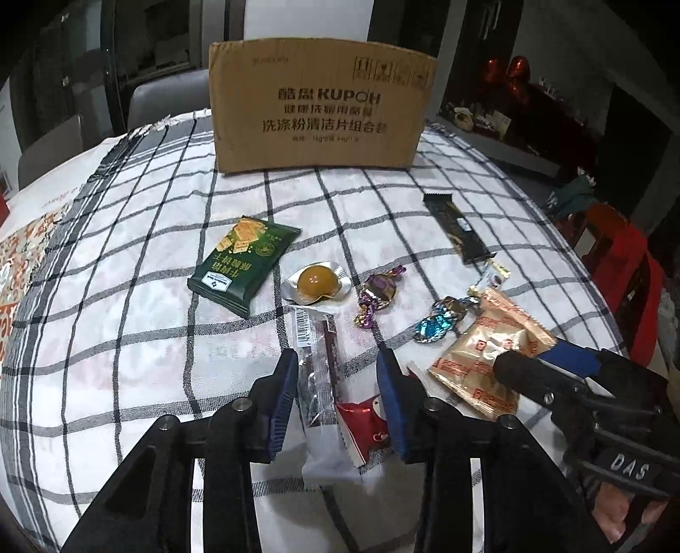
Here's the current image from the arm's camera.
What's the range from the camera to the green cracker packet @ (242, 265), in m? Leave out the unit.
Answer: 0.170
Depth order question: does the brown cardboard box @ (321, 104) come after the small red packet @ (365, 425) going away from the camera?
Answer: Yes
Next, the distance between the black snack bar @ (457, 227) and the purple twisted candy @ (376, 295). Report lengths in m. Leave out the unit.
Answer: 0.129
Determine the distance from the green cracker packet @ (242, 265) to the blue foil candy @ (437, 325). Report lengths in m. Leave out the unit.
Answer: 0.135
